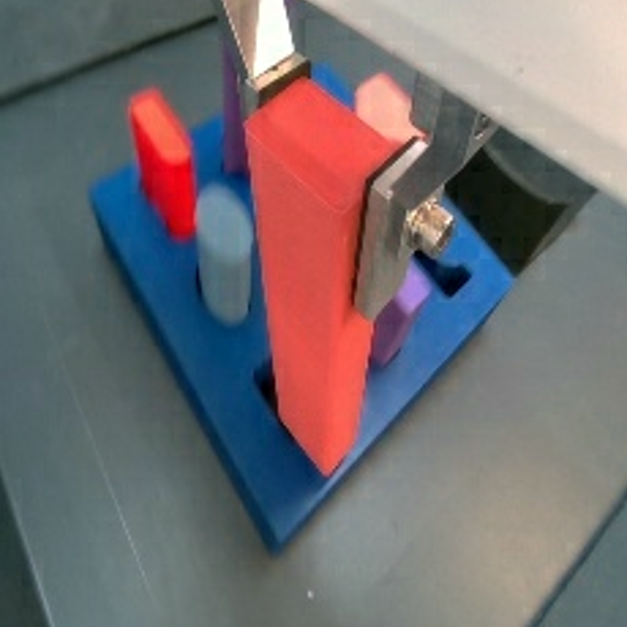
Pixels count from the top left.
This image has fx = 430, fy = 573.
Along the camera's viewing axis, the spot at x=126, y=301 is 0.325 m out.
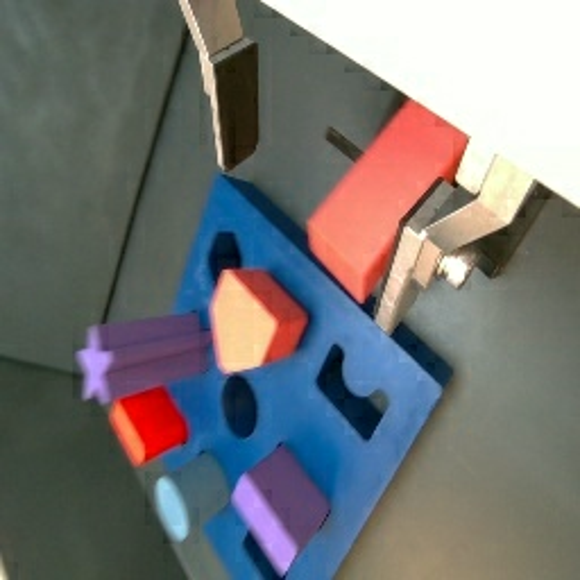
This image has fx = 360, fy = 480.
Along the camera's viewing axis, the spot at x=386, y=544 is 0.295 m out.
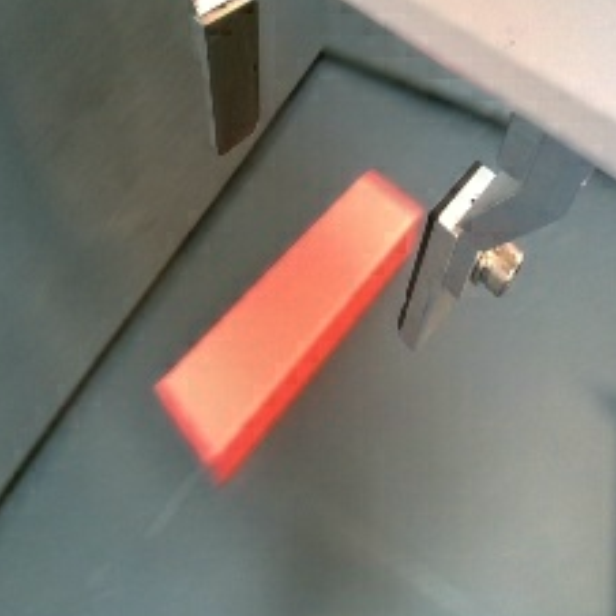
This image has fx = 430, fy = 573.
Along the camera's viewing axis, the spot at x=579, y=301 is 0.253 m out.
